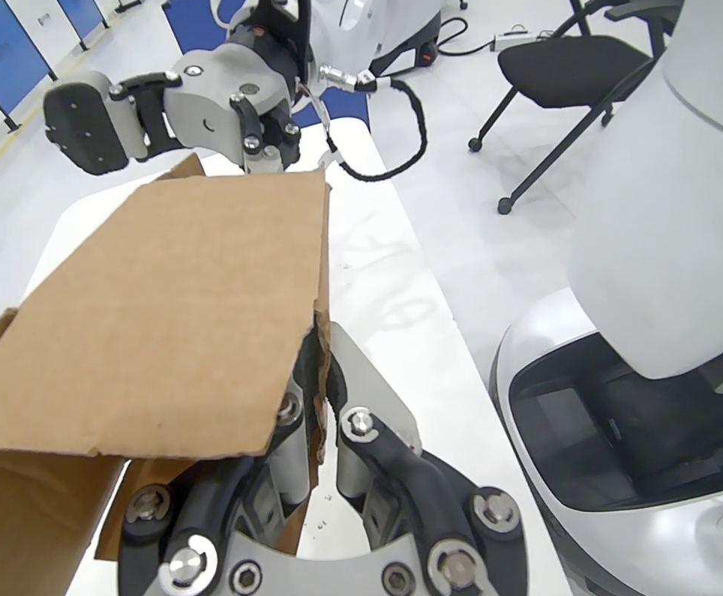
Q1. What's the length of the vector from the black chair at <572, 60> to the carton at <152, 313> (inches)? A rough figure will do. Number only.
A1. 63

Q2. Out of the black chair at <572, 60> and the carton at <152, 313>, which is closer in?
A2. carton

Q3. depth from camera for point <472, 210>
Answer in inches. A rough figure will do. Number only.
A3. 59

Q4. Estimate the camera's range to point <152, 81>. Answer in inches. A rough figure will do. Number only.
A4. 8

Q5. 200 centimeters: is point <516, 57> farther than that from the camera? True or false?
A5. False

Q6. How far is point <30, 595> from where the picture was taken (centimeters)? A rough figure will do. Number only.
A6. 7

